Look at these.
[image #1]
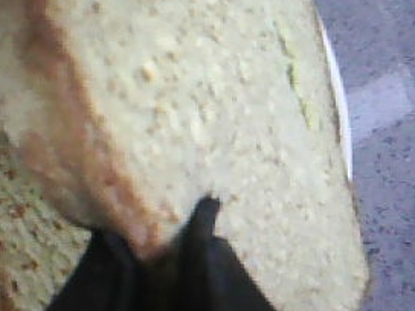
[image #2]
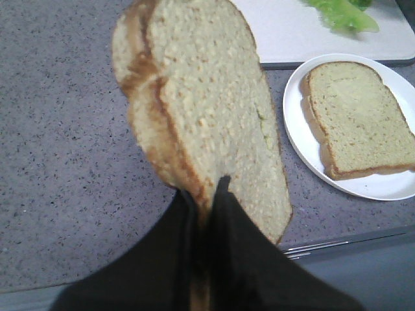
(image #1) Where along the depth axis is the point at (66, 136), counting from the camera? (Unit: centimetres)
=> 10.5 cm, roughly.
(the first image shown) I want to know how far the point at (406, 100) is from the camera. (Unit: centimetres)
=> That's 32.7 cm.
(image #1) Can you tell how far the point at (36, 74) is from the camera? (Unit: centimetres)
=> The point at (36, 74) sits about 10.4 cm away.
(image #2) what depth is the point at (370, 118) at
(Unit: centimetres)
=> It's about 34.5 cm away.
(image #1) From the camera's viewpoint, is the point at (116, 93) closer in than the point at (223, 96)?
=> yes
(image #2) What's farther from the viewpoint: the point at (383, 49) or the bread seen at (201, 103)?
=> The point at (383, 49), I'd say.
